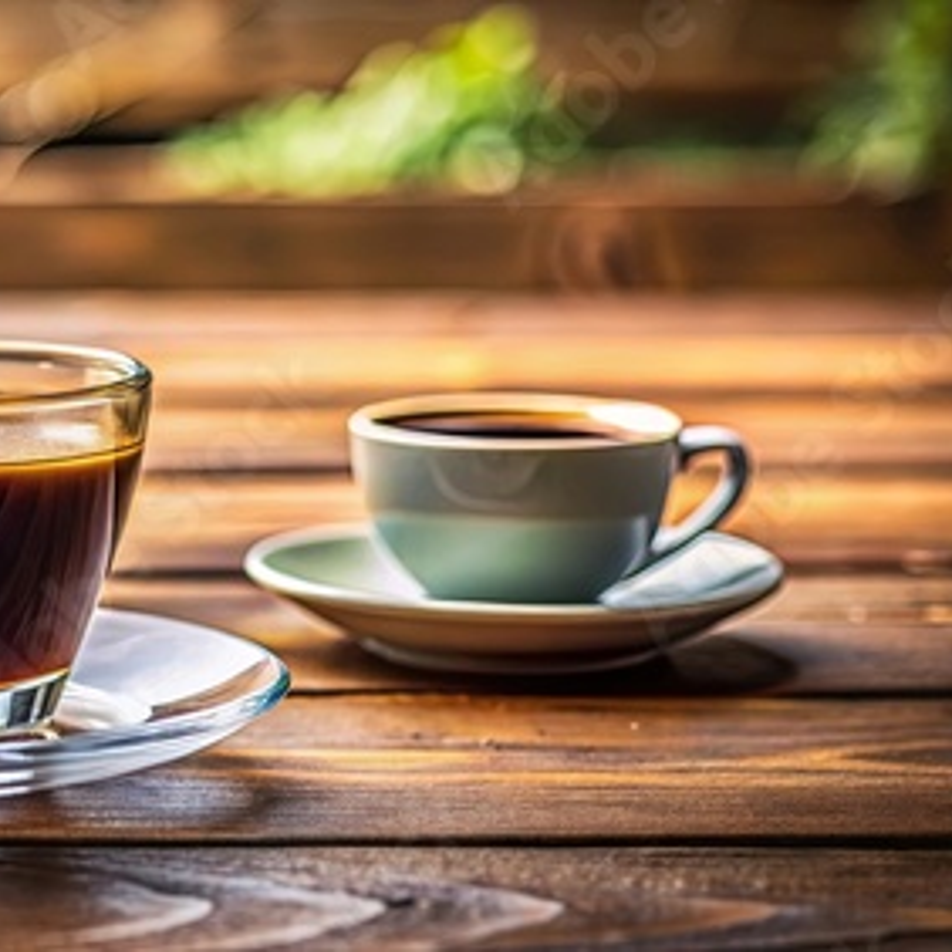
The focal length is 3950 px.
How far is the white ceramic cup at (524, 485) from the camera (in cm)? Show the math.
Opposite edges: (352, 472), (751, 472)
Actual size ≈ 9.8 cm
Apparent size = 751 - 352 = 399 px
Depth = focal length * actual size / apparent size = 3950 * 9.8 / 399 = 97.0 cm
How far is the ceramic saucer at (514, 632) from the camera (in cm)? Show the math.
Opposite edges: (245, 574), (782, 585)
Actual size ≈ 12.9 cm
Apparent size = sqrt((782 - 245)^2 + (585 - 574)^2) = 537 px
Depth = focal length * actual size / apparent size = 3950 * 12.9 / 537 = 94.9 cm
